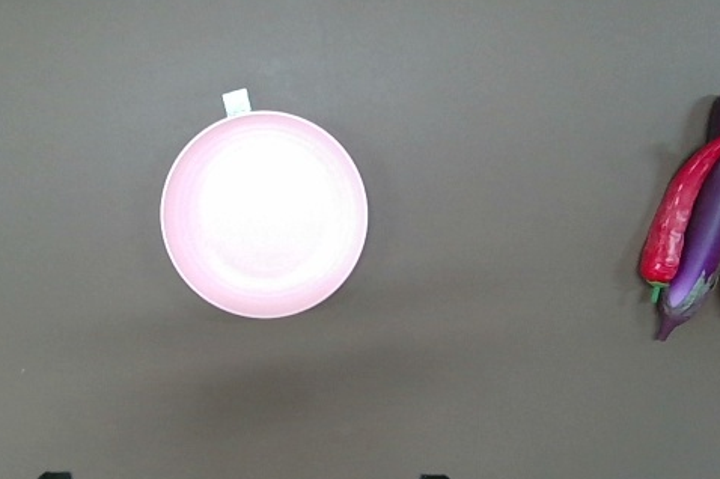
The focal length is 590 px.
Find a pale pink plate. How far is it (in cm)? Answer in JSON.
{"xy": [264, 214], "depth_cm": 57.9}
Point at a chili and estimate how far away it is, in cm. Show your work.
Pixel: (684, 207)
Opposite edges: (647, 281), (713, 142)
Size in pixels = √((713 - 647)² + (281 - 142)²) = 154 px
Actual size ≈ 14.1 cm
Distance = focal length × actual size / size in pixels = 590 × 14.1 / 154 = 54.0 cm
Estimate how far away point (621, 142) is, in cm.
57.3
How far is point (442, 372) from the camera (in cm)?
60.7
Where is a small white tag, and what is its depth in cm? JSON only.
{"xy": [237, 101], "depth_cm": 56.6}
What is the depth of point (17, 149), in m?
0.572
